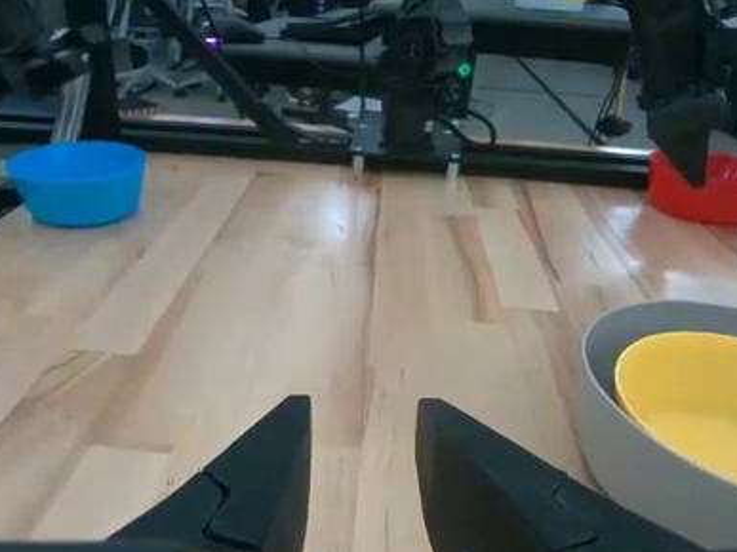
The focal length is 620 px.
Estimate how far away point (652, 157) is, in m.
0.65
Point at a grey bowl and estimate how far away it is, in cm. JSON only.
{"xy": [665, 482], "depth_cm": 23.9}
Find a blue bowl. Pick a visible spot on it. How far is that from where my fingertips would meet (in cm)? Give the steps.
Where the fingertips would meet: at (376, 417), depth ≈ 10.9 cm
Blue bowl: at (79, 181), depth ≈ 50.4 cm
Forward = object depth - fingertip depth = 50.4 - 10.9 = 39.5 cm
Right of the fingertips ≈ -20.5 cm
Down from the fingertips ≈ -12.6 cm
Straight-line distance = √(forward² + right² + down²) = √(39.5² + (-20.5)² + (-12.6)²) = 46.3 cm
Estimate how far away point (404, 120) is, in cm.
69.1
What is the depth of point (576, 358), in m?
0.40
